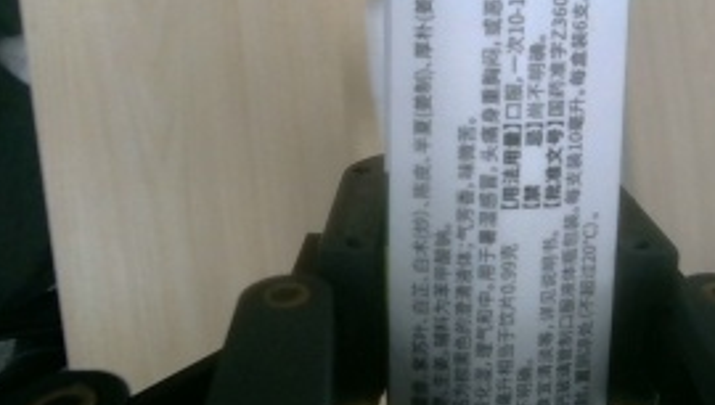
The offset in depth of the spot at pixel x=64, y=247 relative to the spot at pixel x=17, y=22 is -55mm.
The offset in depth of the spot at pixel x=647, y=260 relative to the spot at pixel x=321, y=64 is -234mm.
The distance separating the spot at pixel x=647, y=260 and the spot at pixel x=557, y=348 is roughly 17mm.
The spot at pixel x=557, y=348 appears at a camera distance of 72mm.
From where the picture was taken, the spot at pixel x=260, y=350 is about 64mm away.
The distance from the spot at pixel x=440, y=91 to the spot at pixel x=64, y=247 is 304mm.
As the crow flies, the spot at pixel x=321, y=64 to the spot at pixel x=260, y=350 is 259mm.
